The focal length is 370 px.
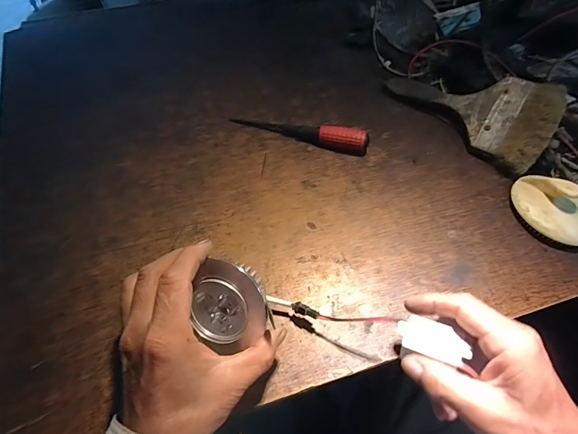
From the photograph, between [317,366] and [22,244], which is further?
[22,244]

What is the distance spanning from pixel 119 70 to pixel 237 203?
0.965 feet

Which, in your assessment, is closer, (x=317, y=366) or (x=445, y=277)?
(x=317, y=366)

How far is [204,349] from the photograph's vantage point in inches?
9.90

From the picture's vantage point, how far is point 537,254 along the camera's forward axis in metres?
0.376

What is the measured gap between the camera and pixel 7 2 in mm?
2249

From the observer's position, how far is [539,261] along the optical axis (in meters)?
0.369

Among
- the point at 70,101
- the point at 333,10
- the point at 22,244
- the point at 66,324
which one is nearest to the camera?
the point at 66,324

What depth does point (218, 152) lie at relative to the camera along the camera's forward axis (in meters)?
0.446

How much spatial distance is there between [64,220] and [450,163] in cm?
43.1

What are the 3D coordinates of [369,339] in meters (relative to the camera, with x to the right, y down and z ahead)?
(0.074, 0.112, 0.323)

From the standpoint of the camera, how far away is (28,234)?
1.239 feet

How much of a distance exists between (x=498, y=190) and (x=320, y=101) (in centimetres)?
24.2

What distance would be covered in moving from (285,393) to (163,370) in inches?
4.51

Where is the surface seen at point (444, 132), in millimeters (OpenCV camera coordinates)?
(195, -102, 466)

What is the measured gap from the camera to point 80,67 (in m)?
0.540

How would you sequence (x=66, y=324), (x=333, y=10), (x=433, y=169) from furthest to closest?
1. (x=333, y=10)
2. (x=433, y=169)
3. (x=66, y=324)

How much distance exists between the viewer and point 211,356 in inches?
9.91

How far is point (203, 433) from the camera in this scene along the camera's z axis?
0.771ft

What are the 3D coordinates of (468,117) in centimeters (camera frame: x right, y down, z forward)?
(21.8, -11.7, 45.3)

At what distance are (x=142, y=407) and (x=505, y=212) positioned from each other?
39.9 centimetres

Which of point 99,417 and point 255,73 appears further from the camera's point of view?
point 255,73

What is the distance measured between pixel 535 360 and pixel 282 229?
24.4 cm
